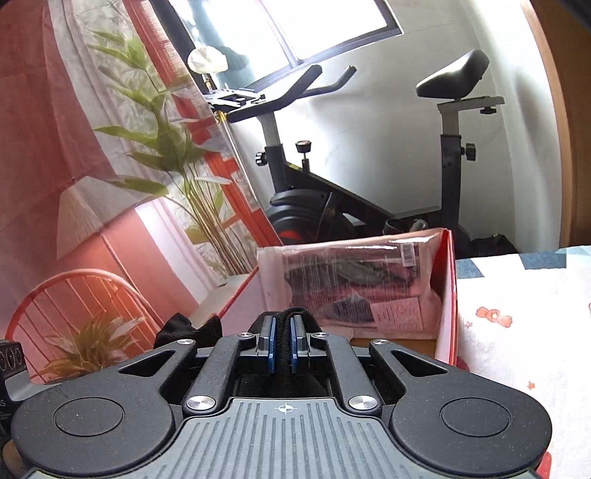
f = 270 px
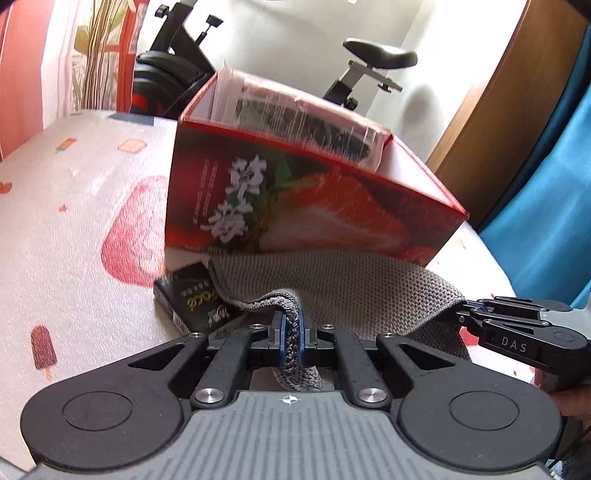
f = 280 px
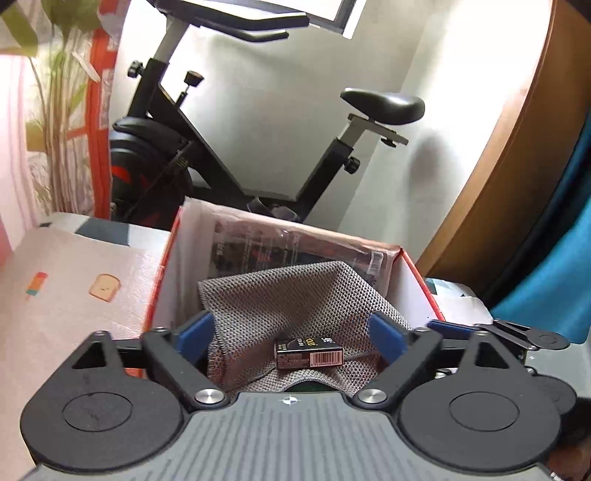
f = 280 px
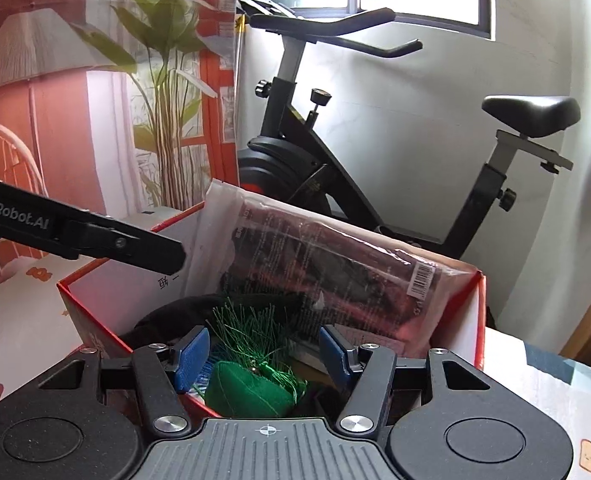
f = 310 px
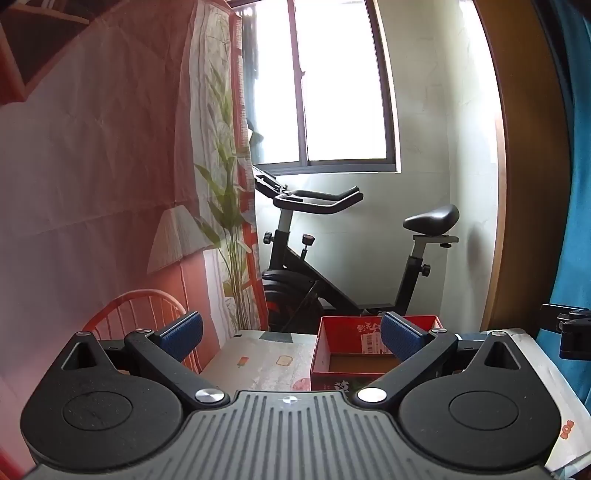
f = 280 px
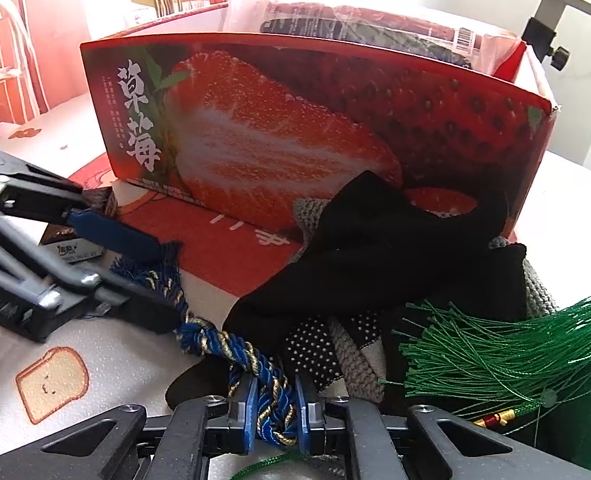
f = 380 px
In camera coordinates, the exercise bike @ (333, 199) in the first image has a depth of 0.906 meters.
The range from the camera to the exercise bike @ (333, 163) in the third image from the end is 0.827 meters.
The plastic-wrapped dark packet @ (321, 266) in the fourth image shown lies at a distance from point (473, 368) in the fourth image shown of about 0.229 meters.
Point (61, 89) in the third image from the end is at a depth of 0.375 meters.
